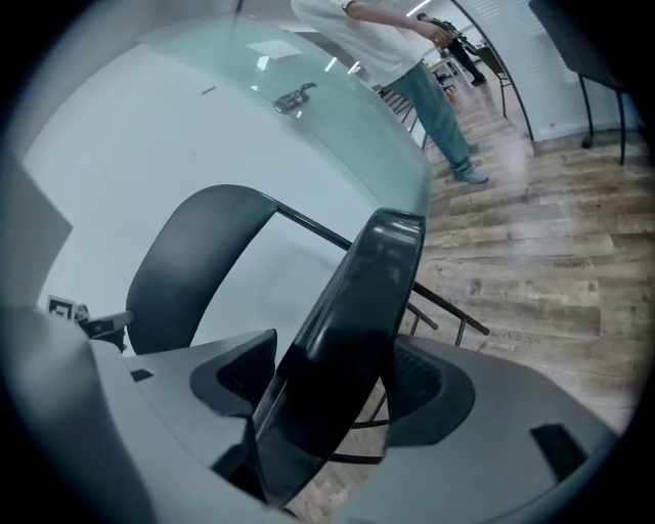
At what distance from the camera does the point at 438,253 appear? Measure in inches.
Approximately 29.7 in.
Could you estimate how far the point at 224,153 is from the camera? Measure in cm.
It's 46.4 cm away.
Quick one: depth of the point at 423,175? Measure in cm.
100.0 cm, roughly.
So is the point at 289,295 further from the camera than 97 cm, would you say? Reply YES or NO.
NO
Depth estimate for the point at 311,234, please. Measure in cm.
It's about 63.8 cm away.
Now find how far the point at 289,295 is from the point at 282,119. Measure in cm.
Approximately 81.5 cm.
